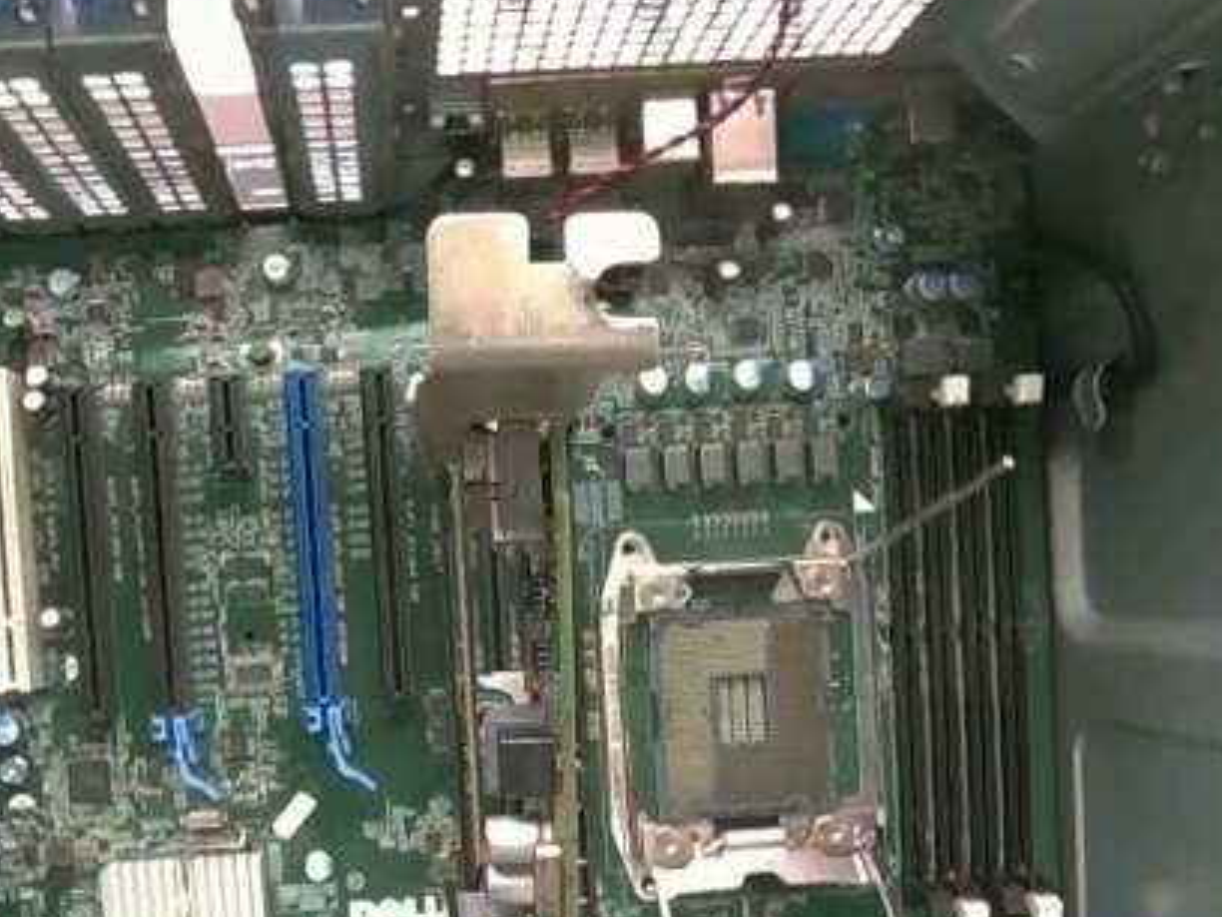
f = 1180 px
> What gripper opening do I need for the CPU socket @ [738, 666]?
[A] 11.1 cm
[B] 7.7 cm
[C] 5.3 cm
B
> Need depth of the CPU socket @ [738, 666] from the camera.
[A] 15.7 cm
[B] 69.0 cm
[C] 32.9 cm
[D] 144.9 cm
C
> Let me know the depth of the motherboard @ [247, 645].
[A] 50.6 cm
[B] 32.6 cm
B
